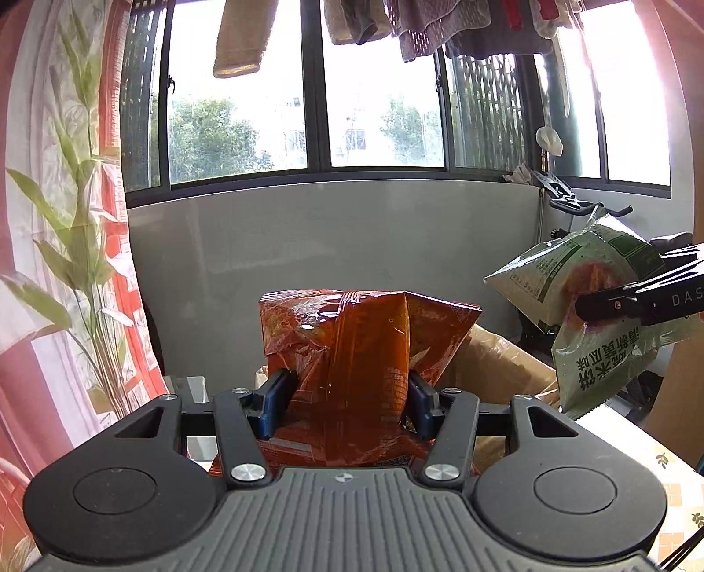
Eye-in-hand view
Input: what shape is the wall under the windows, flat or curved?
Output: It's curved, bowing around the room.
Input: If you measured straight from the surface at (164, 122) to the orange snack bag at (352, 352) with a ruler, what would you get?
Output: 158.4 cm
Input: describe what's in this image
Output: A gripper's black jaws are around a shiny orange-red bag while another black gripper at the right holds a green packet, in a room with a curved wall, windows and hanging laundry.
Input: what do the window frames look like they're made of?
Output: Dark-coloured metal, by the look of it
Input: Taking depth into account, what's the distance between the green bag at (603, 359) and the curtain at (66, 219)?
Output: 67.8 cm
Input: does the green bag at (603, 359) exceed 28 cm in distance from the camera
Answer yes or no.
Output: no
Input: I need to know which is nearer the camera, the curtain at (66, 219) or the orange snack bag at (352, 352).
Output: the orange snack bag
